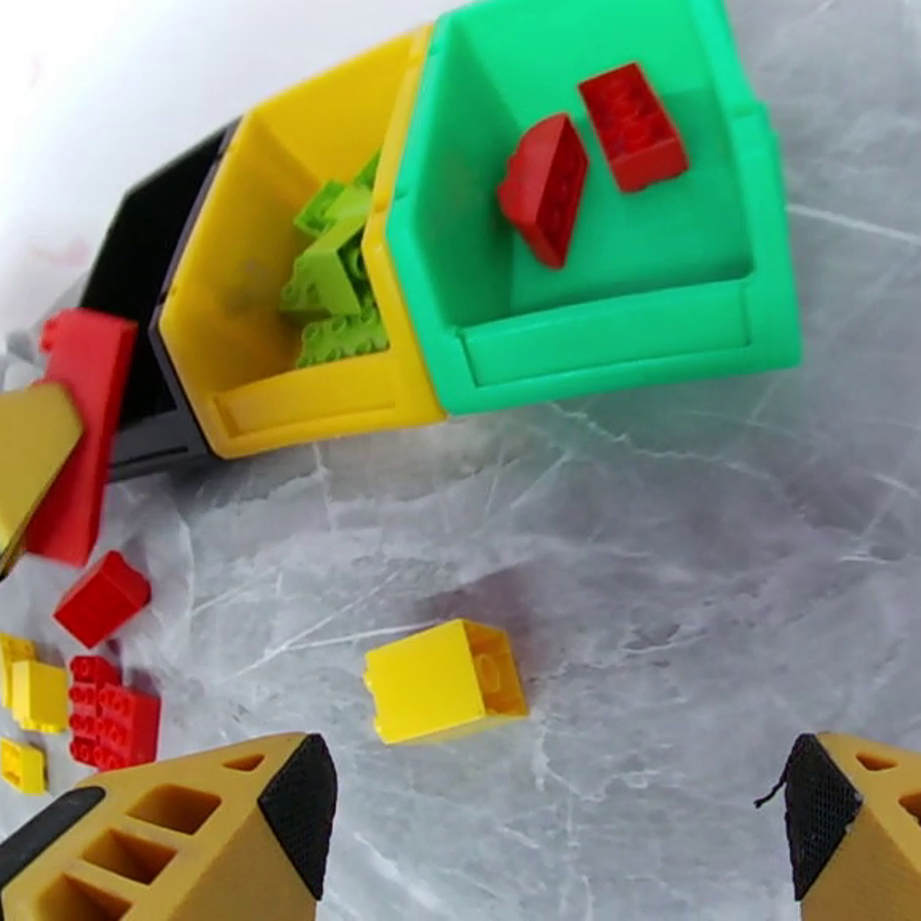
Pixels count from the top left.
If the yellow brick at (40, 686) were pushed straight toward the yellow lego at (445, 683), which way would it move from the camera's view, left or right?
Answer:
right
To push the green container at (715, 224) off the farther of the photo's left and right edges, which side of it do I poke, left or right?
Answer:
right
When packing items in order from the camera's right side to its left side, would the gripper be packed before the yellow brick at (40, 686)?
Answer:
yes
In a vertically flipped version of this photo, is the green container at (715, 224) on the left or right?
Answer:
right
